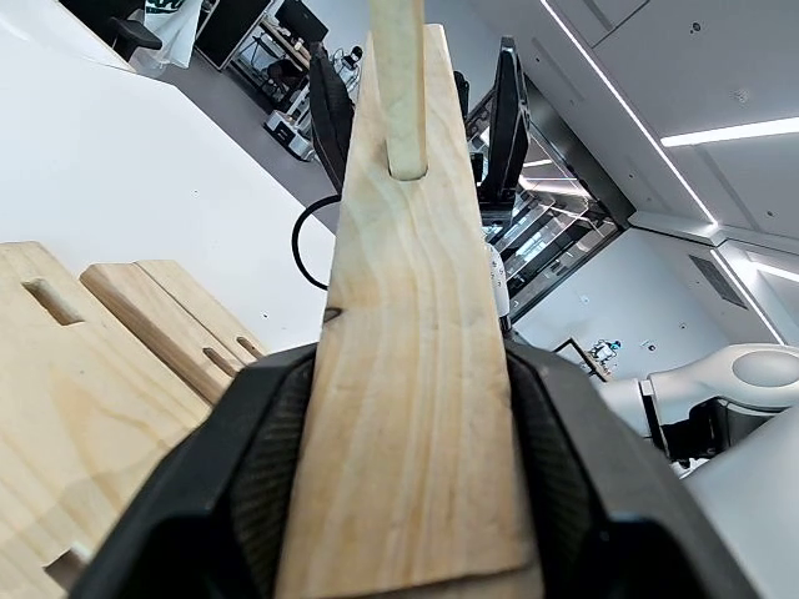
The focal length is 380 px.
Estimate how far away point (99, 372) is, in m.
0.217
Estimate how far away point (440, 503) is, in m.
0.068
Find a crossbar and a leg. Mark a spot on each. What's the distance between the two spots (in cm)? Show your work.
Crossbar: pixel (400, 75), depth: about 9.4 cm
Leg: pixel (412, 376), depth: about 8.2 cm
Difference across the image: about 7.3 cm
Depth difference = 9.4 - 8.2 = 1.2 cm
Straight-line distance = sqrt(difference across the image^2 + depth difference^2) = sqrt(7.3^2 + 1.2^2) = 7.4 cm
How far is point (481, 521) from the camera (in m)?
0.066
